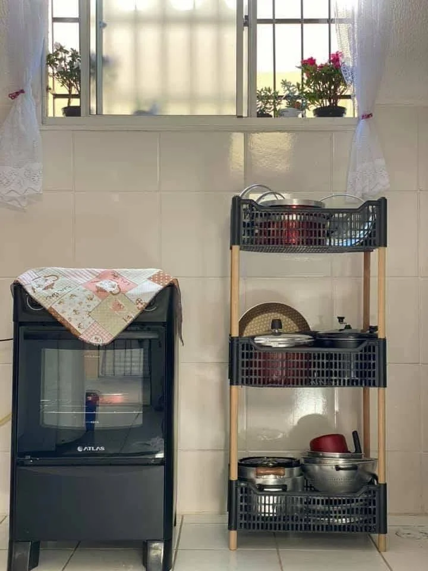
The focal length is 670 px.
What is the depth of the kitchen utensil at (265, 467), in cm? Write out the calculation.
Edges: (237, 469), (301, 467)
Physical span ≈ 19.8 cm
Apparent span = sqrt((301 - 237)^2 + (469 - 467)^2) = 64 px
Depth = focal length * physical span / apparent span = 670 * 19.8 / 64 = 207.3 cm
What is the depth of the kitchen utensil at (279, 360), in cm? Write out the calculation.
Edges: (277, 318), (277, 386)
Physical span ≈ 20.7 cm
Apparent span = 386 - 318 = 68 px
Depth = focal length * physical span / apparent span = 670 * 20.7 / 68 = 204.0 cm
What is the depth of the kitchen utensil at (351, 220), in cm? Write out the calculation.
Edges: (347, 193), (347, 248)
Physical span ≈ 16.7 cm
Apparent span = 248 - 193 = 55 px
Depth = focal length * physical span / apparent span = 670 * 16.7 / 55 = 203.4 cm
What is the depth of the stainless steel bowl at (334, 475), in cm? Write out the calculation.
Edges: (303, 472), (375, 474)
Physical span ≈ 22.0 cm
Apparent span = sqrt((375 - 303)^2 + (474 - 472)^2) = 72 px
Depth = focal length * physical span / apparent span = 670 * 22.0 / 72 = 204.7 cm
